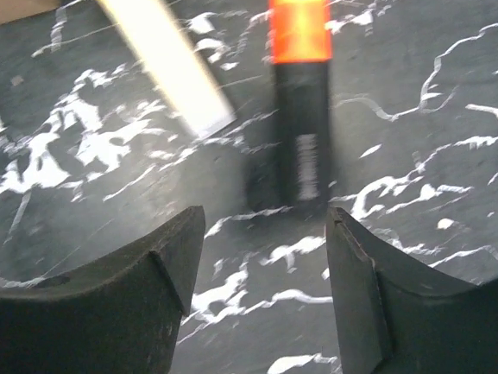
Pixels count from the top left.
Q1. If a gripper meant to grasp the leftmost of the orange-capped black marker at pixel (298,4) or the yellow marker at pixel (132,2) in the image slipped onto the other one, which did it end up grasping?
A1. The orange-capped black marker.

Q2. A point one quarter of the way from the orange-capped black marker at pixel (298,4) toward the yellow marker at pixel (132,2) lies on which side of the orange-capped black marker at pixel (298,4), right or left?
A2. Left.

